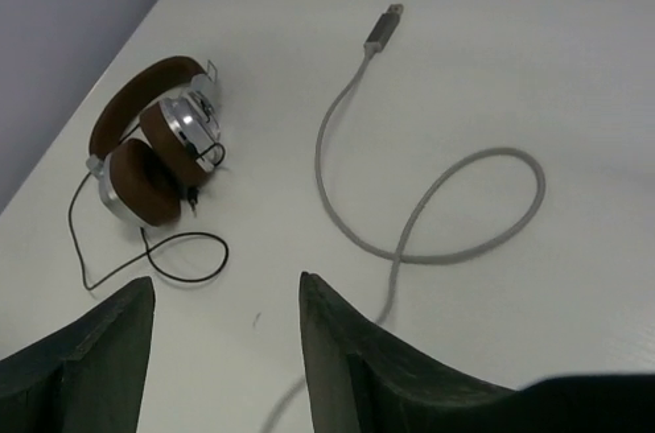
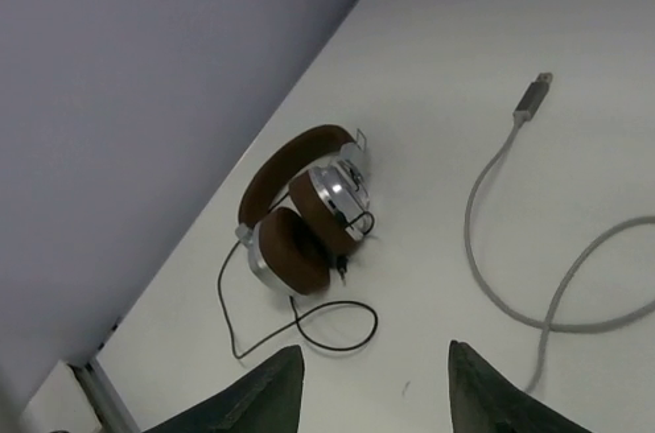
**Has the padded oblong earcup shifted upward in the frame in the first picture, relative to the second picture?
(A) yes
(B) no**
(A) yes

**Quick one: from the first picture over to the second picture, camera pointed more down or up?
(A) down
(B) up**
(B) up

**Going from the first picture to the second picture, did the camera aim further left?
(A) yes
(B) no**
(A) yes

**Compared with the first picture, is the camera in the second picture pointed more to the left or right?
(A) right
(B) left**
(B) left

